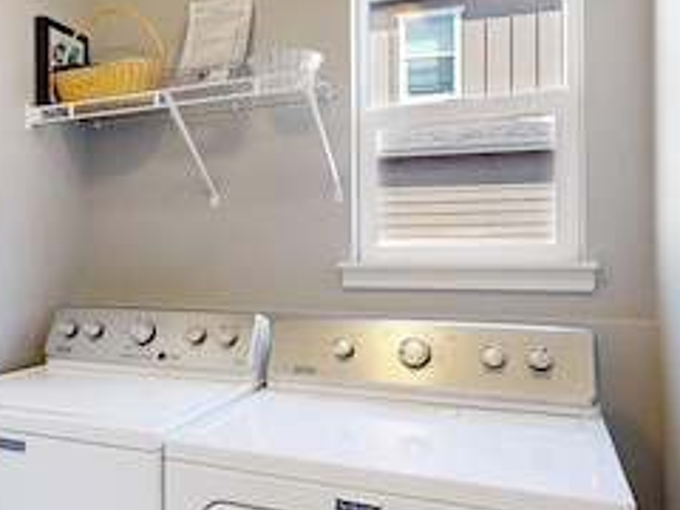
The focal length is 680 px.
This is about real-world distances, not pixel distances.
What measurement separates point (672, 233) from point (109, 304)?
5.28 feet

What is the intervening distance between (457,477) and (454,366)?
573mm

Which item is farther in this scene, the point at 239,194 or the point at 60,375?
the point at 239,194

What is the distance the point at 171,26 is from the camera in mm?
2192

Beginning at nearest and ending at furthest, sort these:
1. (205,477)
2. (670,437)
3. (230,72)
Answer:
(205,477) → (670,437) → (230,72)

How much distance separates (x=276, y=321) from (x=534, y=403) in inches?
27.1

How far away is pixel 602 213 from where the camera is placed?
1.94 metres

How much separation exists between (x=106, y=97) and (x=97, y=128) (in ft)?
1.12

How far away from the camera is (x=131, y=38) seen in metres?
2.23

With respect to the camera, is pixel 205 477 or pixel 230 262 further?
pixel 230 262

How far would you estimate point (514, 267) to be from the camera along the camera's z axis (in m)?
1.95

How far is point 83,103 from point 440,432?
1351 millimetres

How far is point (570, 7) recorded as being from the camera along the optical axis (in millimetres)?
2013

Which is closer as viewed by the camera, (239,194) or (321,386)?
(321,386)

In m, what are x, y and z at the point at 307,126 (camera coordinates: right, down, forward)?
(-0.12, -0.39, 2.09)

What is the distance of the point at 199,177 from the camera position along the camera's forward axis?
7.15ft

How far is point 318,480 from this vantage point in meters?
1.20

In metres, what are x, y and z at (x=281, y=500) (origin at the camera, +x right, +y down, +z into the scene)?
(-0.12, 0.43, 1.21)

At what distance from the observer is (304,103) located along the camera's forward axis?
207cm

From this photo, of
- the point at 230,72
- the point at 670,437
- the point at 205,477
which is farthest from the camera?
the point at 230,72

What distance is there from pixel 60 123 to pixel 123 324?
2.40 feet

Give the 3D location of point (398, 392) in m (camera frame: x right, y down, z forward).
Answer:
(0.12, 0.34, 1.74)

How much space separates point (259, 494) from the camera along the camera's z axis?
122 cm
